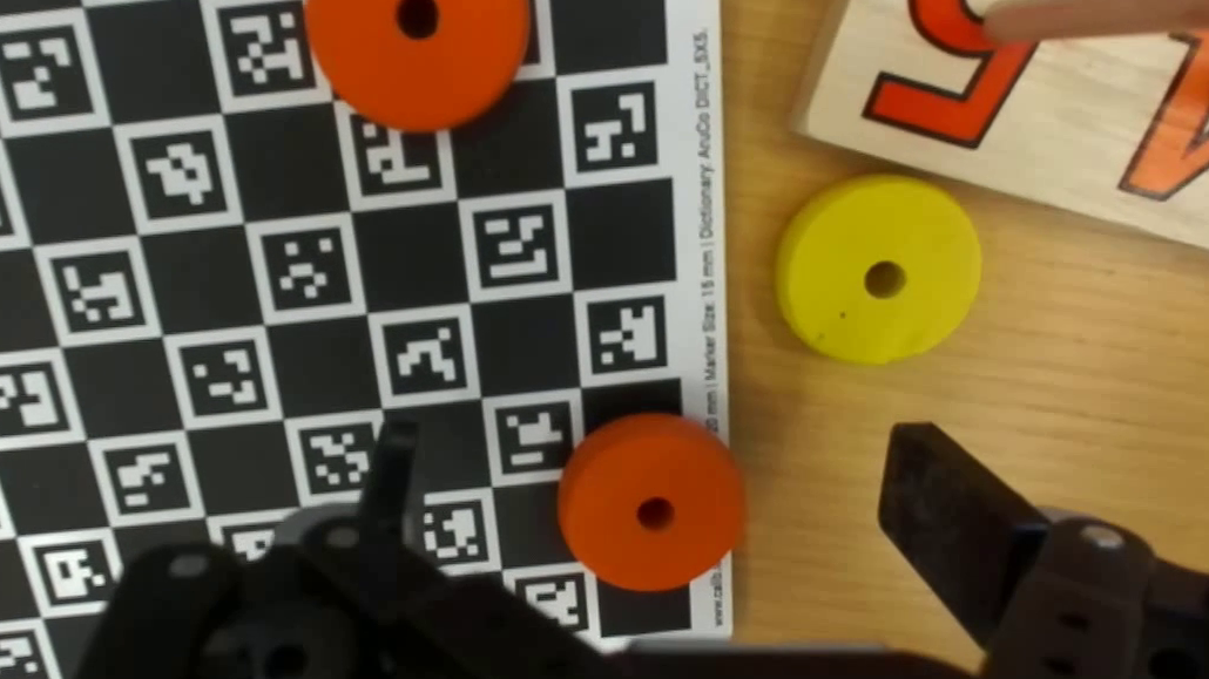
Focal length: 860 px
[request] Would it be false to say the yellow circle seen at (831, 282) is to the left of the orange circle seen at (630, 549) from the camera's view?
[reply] Yes
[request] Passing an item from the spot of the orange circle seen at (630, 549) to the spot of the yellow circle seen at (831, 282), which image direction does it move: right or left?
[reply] Right
